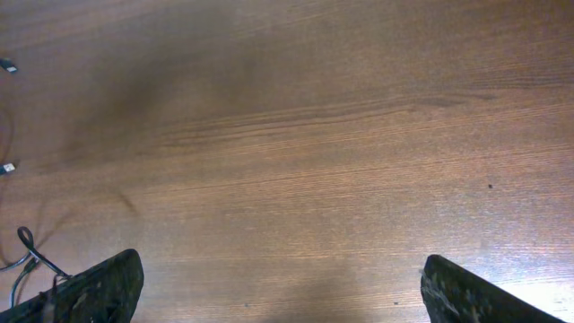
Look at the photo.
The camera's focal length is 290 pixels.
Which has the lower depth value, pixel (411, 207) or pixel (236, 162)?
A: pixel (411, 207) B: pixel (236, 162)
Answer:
A: pixel (411, 207)
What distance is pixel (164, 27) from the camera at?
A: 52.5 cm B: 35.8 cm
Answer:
A: 52.5 cm
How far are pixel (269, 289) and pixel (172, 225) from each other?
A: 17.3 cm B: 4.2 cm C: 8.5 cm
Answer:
A: 17.3 cm
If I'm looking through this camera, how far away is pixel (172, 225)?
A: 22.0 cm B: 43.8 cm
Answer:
B: 43.8 cm
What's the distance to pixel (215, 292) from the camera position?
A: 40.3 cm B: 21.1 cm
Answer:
A: 40.3 cm
